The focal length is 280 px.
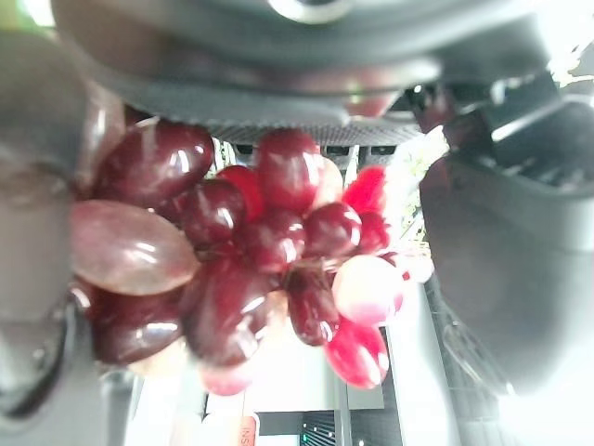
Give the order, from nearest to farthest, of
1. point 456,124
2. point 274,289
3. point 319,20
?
point 319,20 < point 456,124 < point 274,289

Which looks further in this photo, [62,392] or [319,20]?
[62,392]

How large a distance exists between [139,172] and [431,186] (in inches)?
3.23

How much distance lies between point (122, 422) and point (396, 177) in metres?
0.154

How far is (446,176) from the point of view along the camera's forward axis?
0.072 metres

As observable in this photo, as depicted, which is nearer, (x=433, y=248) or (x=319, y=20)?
(x=319, y=20)

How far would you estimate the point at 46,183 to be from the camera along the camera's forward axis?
6.4cm

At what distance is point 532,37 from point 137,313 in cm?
10.7

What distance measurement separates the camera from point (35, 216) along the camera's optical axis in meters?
0.061

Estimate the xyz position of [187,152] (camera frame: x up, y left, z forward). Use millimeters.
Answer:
(24, 36, 83)

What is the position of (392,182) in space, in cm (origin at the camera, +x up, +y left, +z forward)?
(2.0, -3.2, 10.9)

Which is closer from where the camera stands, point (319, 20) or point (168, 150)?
point (319, 20)

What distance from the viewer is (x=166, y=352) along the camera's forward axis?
85mm

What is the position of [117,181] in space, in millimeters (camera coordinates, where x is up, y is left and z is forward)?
(15, 55, 81)

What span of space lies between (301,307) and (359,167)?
6.6 cm

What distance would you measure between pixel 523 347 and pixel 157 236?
0.339ft

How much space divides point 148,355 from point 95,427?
0.029 metres

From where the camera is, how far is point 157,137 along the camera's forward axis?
0.263 ft

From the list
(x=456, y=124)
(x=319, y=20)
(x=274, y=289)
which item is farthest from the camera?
(x=274, y=289)

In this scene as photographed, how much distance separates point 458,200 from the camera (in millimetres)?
72

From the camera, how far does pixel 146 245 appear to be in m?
0.079

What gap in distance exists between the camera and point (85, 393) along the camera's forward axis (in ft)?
0.263

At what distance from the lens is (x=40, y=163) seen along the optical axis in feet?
0.210
